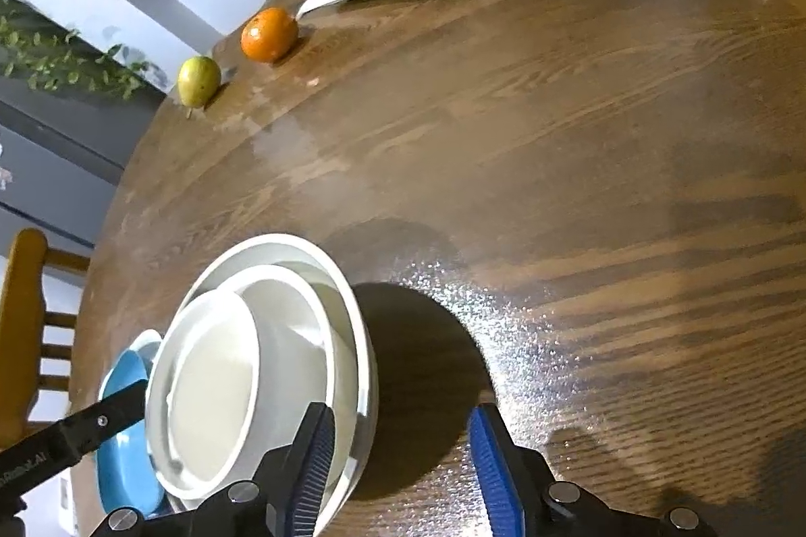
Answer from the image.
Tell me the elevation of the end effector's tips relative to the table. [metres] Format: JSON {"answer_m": 0.042}
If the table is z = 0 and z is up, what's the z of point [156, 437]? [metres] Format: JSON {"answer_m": 0.070}
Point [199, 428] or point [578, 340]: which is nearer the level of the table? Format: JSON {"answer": "point [578, 340]"}
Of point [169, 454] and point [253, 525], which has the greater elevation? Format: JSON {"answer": "point [253, 525]"}
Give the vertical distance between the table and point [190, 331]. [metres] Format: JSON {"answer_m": 0.068}
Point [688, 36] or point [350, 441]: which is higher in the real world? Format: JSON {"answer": "point [350, 441]"}
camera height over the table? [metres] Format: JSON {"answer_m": 0.158}
